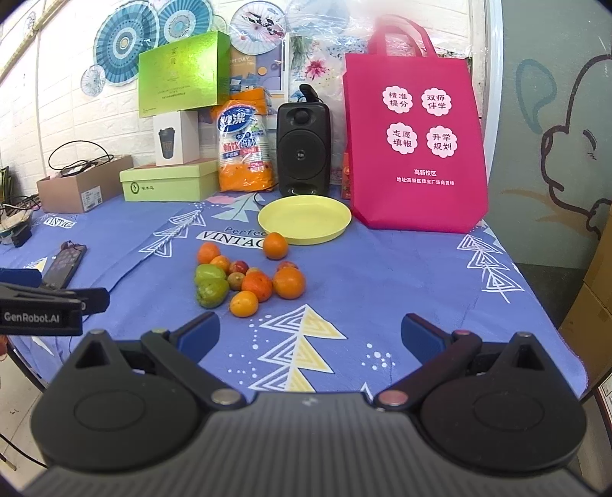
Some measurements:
Input: how much further back is pixel (549, 223) compared to pixel (375, 178)
Roughly is fine. Answer in a sentence.
Output: The distance from the camera to pixel (549, 223) exceeds that to pixel (375, 178) by 16 centimetres.
Input: how far away is pixel (73, 263) from the camera in this shot
Roughly is fine. Answer in a sentence.
Output: The depth at pixel (73, 263) is 41 centimetres.
Input: Depth-wise, pixel (197, 46) or pixel (394, 302): which comes first? Answer in a sentence.
Output: Of pixel (197, 46) and pixel (394, 302), the lower depth value goes to pixel (394, 302).
Input: Relative to pixel (154, 337), how far back does pixel (347, 116) sit? Roughly is fine. Answer in a sentence.
Output: Pixel (347, 116) is farther from the camera than pixel (154, 337) by 49 centimetres.
Input: Estimate, in the real 3D scene, the distance from pixel (549, 223) to pixel (375, 178). Roughly is fine. Answer in a sentence.
Output: The straight-line distance between pixel (549, 223) and pixel (375, 178) is 69 centimetres.
